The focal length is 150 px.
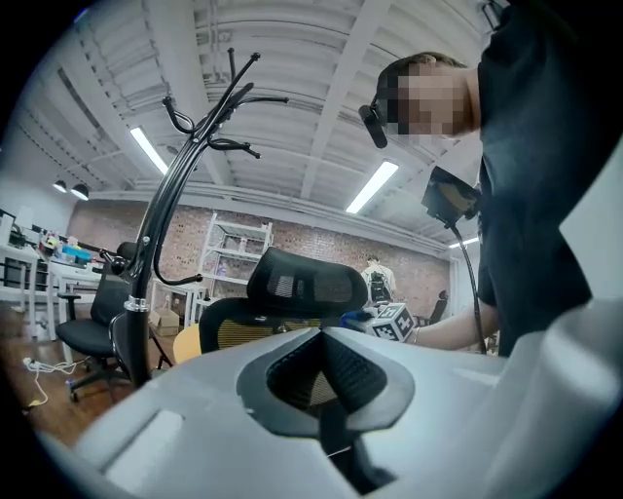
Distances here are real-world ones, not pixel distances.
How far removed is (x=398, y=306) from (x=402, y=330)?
0.06 m

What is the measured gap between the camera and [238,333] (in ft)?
0.91

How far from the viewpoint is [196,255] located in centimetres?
253.0

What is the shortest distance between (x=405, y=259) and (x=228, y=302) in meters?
4.04

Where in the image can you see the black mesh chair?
(293, 286)

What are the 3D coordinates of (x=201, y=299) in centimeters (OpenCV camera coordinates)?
(-183.4, 74.5, 195.7)

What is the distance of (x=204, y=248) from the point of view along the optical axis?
78.97 inches

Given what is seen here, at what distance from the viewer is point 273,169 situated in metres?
2.39

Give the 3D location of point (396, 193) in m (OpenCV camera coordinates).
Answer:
(1.504, -1.109, 2.410)

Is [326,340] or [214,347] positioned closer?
[326,340]

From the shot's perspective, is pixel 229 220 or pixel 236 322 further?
pixel 229 220

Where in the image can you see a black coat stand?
(161, 235)

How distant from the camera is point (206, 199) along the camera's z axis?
8.920 ft

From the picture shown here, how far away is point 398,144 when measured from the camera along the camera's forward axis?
157.2cm

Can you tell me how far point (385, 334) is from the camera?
0.973ft

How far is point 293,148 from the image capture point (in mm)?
1928

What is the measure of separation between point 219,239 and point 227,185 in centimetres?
107.0

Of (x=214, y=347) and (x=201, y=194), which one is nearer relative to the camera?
(x=214, y=347)

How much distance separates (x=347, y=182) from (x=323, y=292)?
249.5 cm
